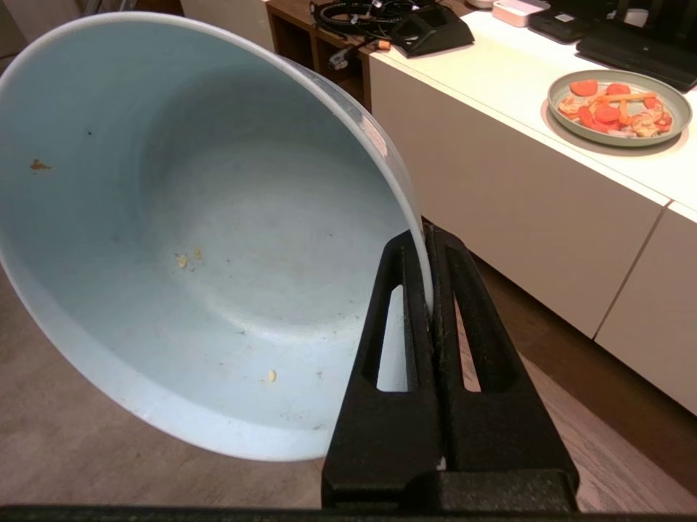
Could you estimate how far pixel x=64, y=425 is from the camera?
87.9 centimeters
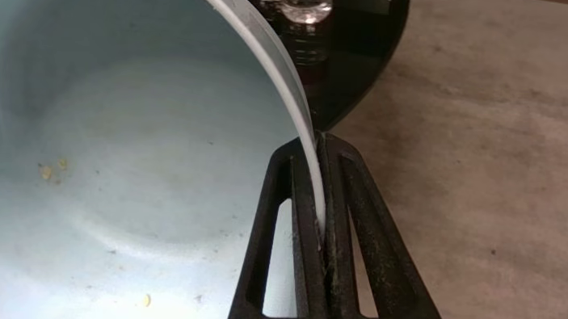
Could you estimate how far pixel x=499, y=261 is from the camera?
93.7 centimeters
